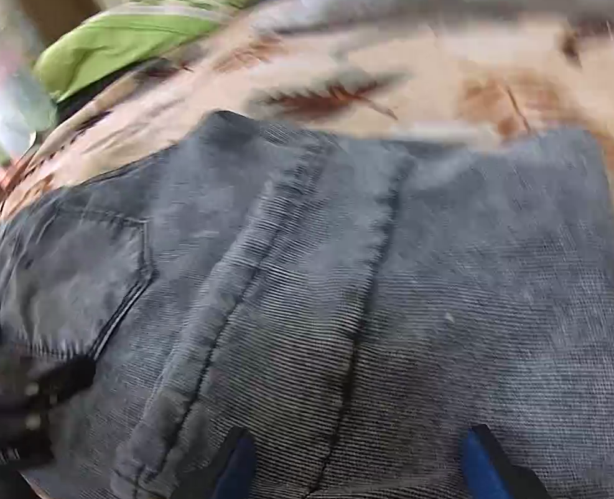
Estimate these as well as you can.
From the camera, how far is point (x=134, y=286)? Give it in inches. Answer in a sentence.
The depth is 7.5 inches.

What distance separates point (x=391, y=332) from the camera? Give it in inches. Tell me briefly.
Roughly 4.8 inches from the viewpoint.

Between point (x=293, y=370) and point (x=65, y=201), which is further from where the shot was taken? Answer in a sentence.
It's point (x=65, y=201).

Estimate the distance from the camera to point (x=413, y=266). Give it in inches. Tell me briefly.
Roughly 5.2 inches.

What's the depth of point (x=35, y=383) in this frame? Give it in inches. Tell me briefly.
Estimated at 5.5 inches.

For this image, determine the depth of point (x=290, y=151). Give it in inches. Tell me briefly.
8.8 inches, roughly.

